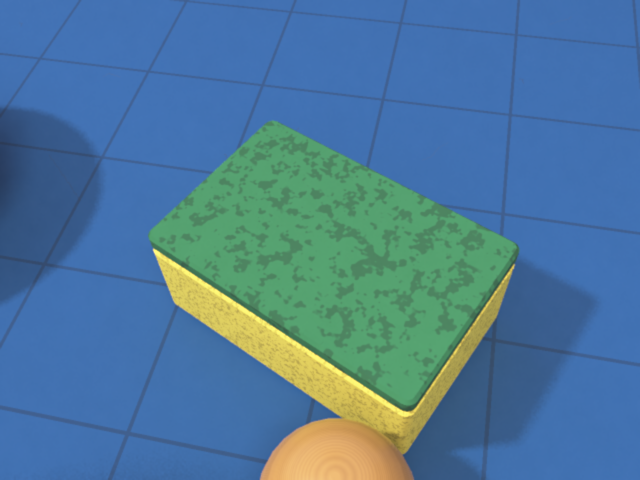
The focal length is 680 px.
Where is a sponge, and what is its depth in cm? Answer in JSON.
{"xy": [335, 277], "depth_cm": 18.7}
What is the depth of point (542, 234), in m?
0.240
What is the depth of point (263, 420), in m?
0.204
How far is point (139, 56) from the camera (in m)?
0.305
